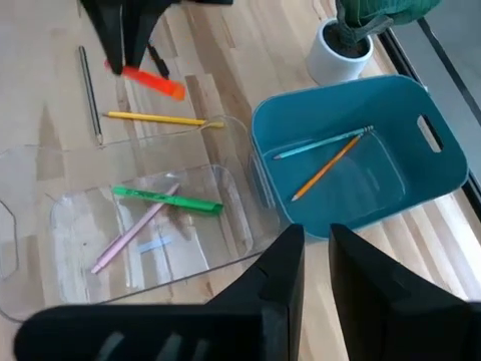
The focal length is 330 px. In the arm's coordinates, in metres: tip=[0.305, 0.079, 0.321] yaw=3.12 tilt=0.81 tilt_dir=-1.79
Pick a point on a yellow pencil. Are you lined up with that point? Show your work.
Yellow pencil: pixel (158, 118)
Going straight down, the gripper lands at: (242, 305)
Error right in the picture: about -0.140 m
Error up in the picture: about 0.253 m
Picture right, in the arm's axes = (cos(yaw), sin(yaw)) = (cos(3.12), sin(3.12)) = (-1.000, 0.022)
Picture up, in the arm's axes = (-sin(yaw), cos(yaw)) = (-0.022, -1.000)
Move = error right * picture right + error up * picture up = -0.140 * (-1.000, 0.022) + 0.253 * (-0.022, -1.000) = (0.134, -0.256) m
Goal = tip + move = (0.305, 0.079) + (0.134, -0.256) = (0.439, -0.177) m
Distance to move = sqrt(0.134^2 + (-0.256)^2) = 0.289 m
Lined up (within 0.02 m)? 0.289 >= 0.02, so no
